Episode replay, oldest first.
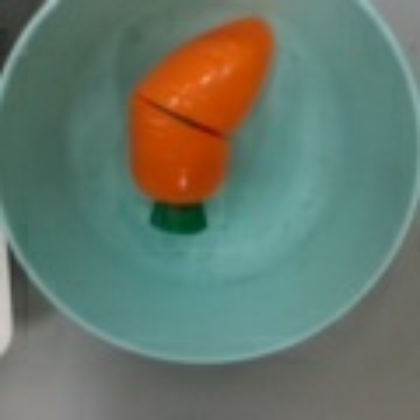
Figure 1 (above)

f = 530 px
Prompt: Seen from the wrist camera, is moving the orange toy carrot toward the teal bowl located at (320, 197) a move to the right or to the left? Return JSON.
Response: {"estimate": "right"}

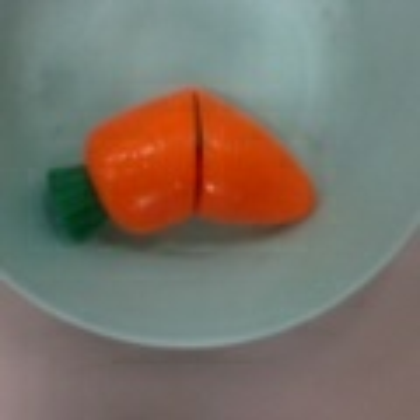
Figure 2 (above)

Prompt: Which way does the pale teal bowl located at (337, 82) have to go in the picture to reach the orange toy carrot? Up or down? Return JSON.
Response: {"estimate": "down"}

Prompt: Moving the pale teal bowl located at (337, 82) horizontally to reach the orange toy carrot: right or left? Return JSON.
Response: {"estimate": "left"}

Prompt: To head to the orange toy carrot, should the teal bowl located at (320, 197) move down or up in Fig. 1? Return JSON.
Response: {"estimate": "up"}

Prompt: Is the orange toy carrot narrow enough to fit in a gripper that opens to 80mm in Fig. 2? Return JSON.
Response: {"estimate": true}

